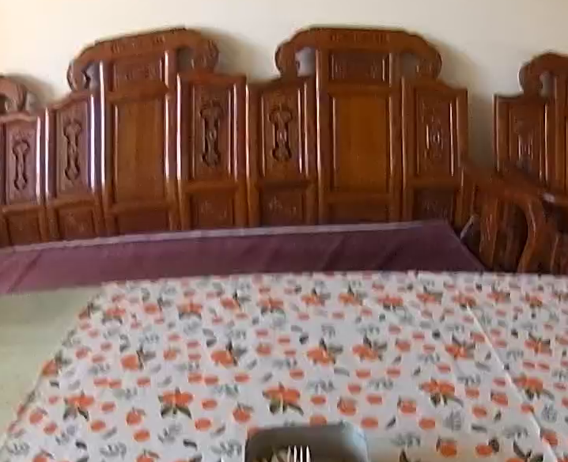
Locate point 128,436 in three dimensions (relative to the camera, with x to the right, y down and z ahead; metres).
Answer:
(-0.194, 0.237, 0.530)

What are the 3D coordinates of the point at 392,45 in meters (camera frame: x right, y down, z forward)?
(0.328, -0.618, 1.476)

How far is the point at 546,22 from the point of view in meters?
1.44

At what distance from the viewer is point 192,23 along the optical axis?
1.52 meters

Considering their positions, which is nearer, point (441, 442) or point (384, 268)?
point (441, 442)

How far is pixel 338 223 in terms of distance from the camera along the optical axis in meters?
1.57

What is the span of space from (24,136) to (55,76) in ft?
0.78

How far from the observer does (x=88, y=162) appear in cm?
157.3

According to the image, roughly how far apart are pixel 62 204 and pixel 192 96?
57.4 cm

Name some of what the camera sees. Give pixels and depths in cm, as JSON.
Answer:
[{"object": "desk", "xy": [486, 379], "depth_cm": 60.8}]

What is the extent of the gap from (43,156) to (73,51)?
383mm

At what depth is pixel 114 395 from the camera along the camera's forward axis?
0.61 meters

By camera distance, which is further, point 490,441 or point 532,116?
point 532,116

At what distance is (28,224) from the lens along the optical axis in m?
1.60

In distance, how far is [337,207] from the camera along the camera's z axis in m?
1.56

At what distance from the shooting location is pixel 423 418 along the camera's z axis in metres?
0.54

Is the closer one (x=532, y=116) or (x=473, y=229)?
(x=473, y=229)

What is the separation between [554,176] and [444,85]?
490 millimetres
